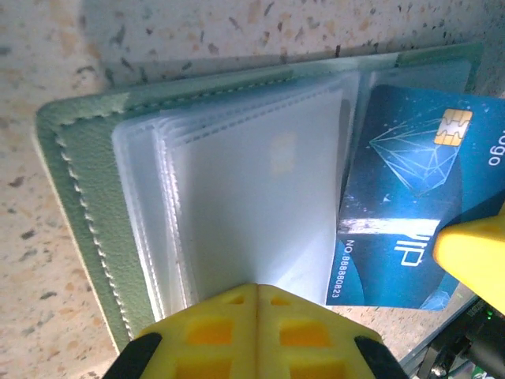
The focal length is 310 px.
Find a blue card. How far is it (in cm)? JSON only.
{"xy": [428, 169], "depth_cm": 10.1}
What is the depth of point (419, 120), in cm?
9.5
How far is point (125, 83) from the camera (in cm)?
6.0
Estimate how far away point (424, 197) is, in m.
0.10
